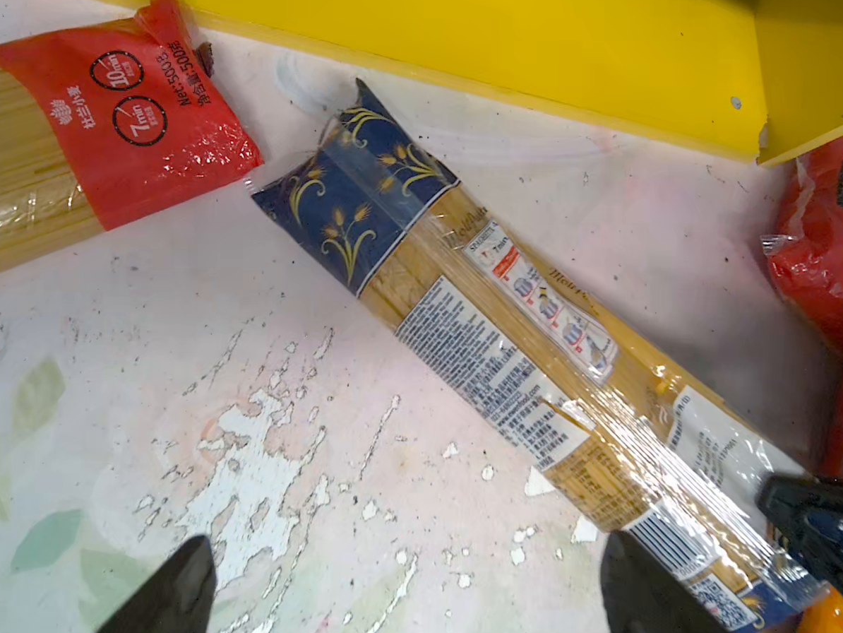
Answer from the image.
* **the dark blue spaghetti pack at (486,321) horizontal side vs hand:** right
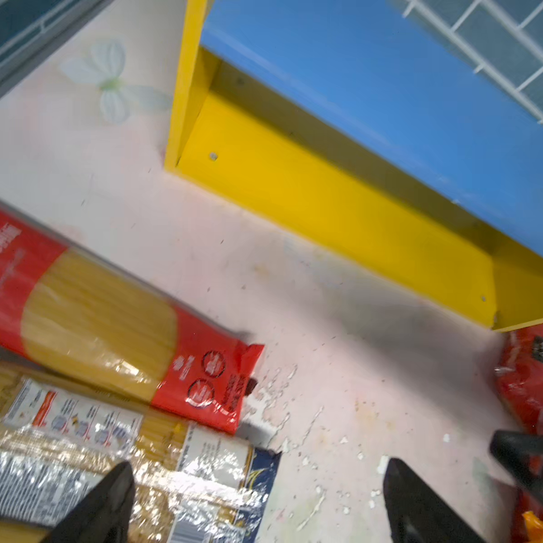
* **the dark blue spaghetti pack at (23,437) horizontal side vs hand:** left
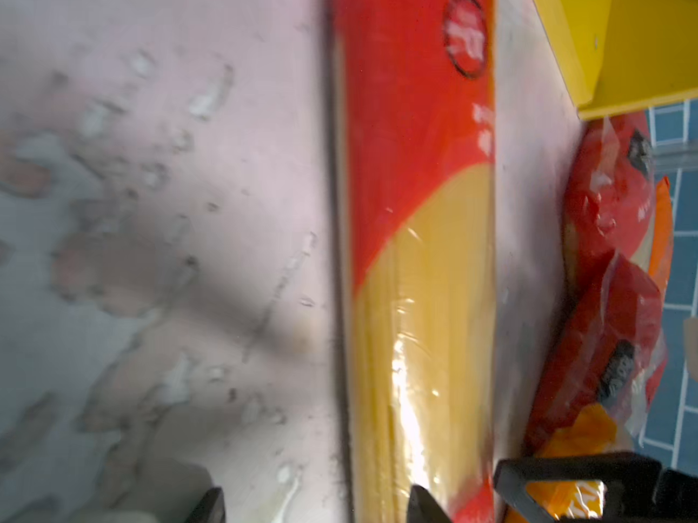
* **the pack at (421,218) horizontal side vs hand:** right
